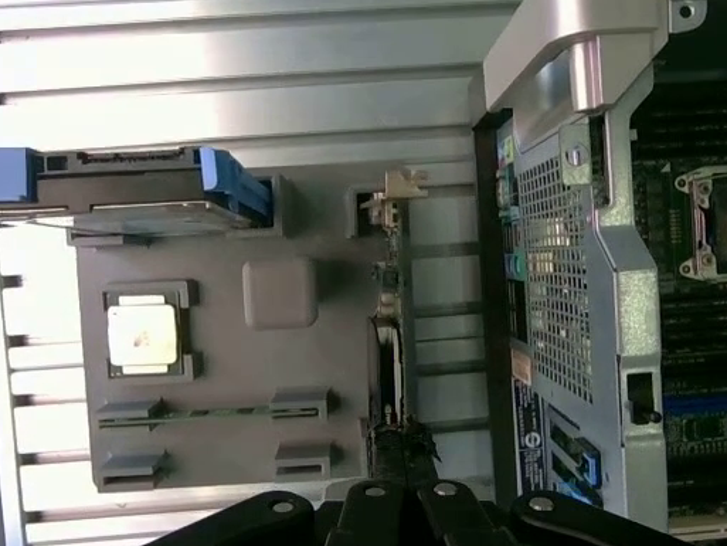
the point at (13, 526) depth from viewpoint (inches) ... 14.9
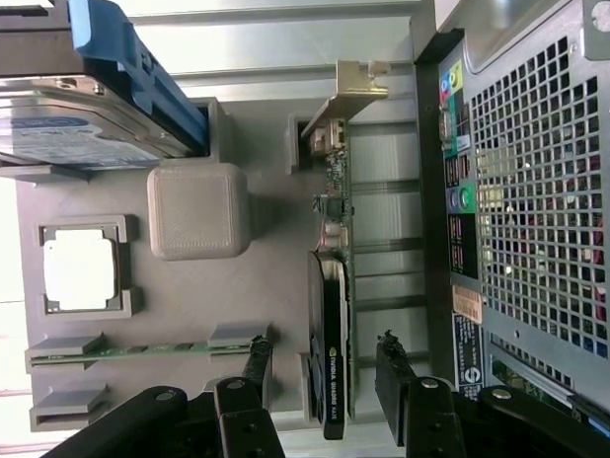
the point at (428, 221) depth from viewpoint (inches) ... 9.8
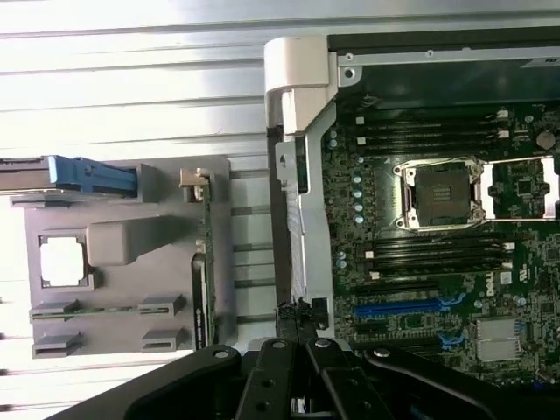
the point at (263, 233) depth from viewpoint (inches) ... 14.8
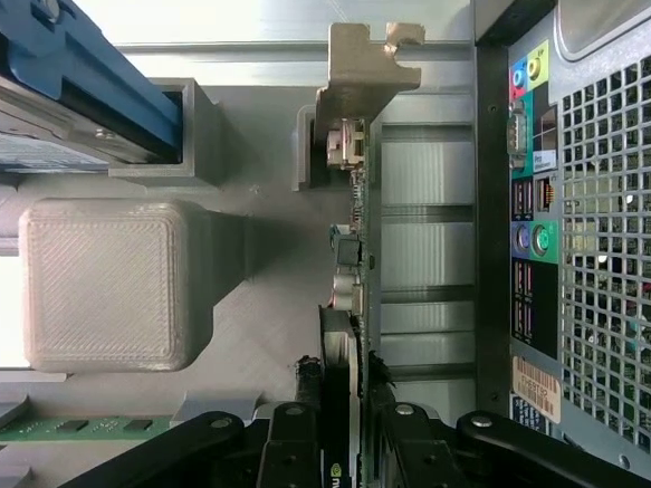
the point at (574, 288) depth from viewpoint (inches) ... 6.2
